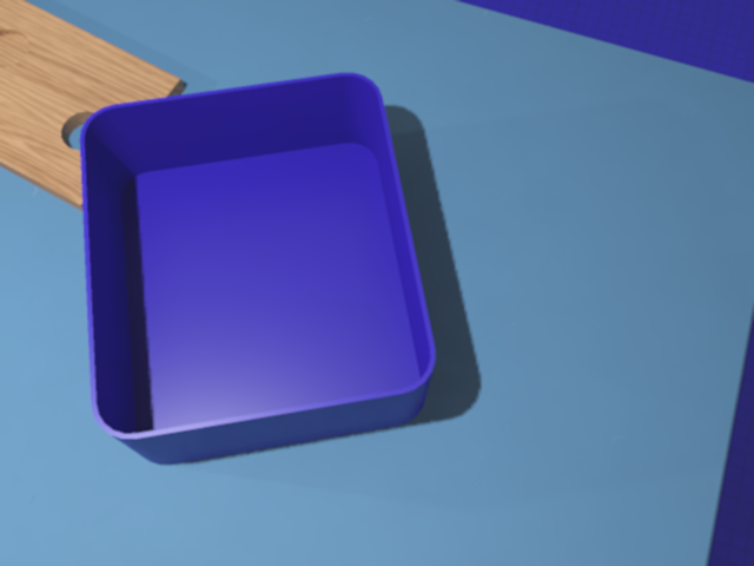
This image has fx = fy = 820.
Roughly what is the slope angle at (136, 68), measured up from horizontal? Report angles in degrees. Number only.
0
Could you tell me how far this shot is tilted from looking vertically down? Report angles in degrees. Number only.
22
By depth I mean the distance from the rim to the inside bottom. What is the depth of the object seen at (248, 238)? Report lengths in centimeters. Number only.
8.1
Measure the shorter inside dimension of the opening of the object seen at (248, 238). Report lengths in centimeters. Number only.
18.6
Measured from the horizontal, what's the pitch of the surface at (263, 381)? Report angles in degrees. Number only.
0
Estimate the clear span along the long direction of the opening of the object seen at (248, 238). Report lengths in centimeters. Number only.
21.0
